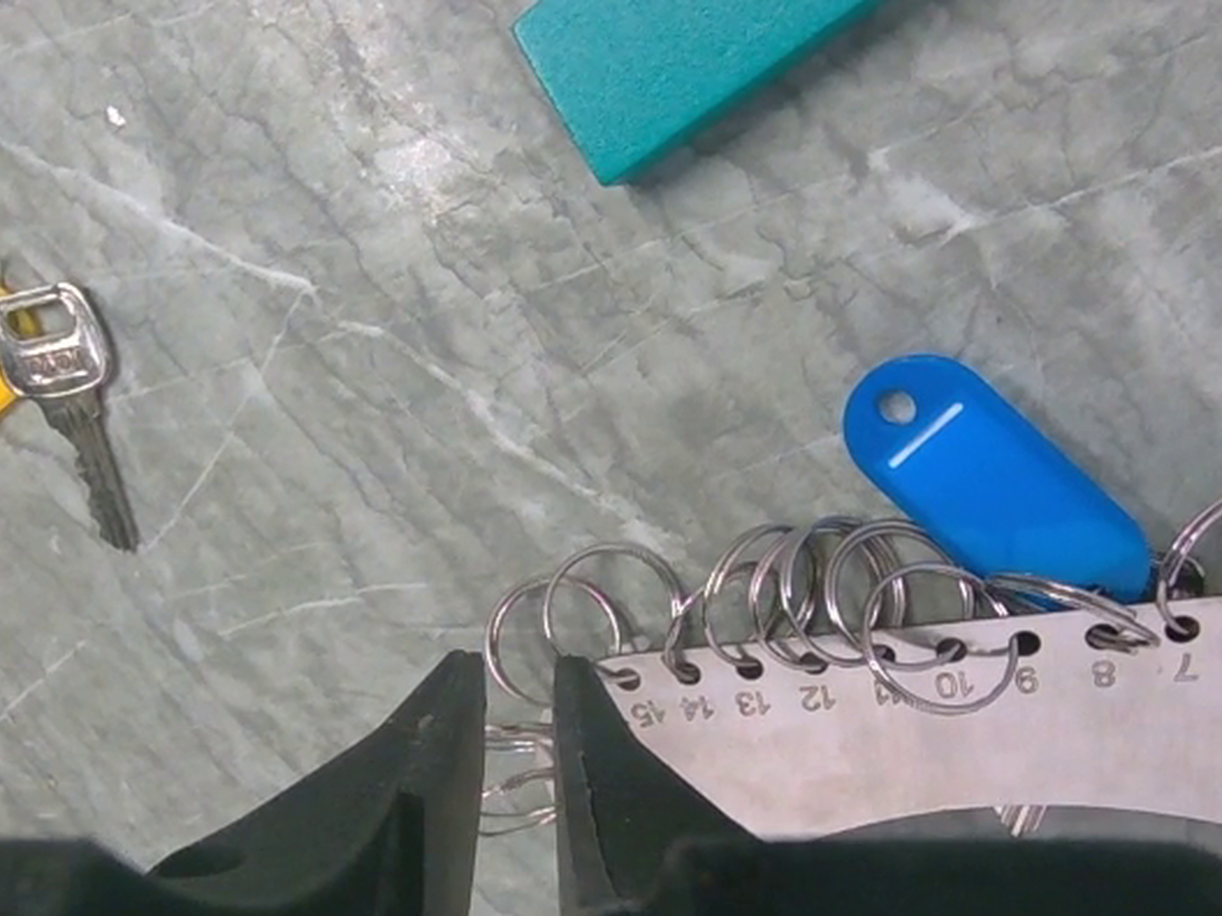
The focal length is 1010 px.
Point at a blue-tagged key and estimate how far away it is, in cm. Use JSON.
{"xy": [954, 453], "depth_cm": 14.2}
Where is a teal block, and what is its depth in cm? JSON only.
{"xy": [645, 63], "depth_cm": 13.2}
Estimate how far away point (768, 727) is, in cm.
16.0
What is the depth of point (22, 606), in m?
0.224
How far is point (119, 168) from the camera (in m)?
0.179
